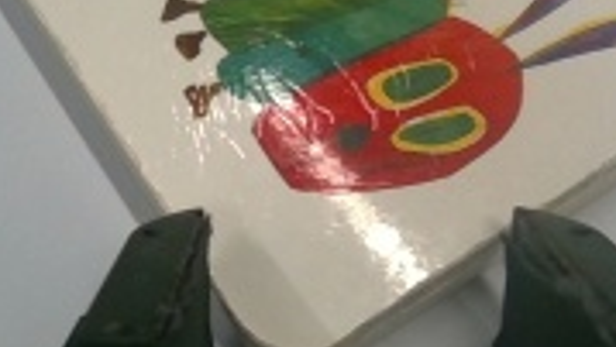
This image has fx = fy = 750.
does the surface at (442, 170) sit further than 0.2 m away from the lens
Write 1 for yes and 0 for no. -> 0
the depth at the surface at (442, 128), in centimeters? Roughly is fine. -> 11 cm
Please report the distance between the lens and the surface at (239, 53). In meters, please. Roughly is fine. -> 0.13 m
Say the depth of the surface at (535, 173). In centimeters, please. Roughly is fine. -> 11 cm
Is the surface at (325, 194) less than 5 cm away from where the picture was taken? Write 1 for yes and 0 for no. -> 0
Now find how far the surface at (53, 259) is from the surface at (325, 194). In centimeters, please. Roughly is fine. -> 5 cm
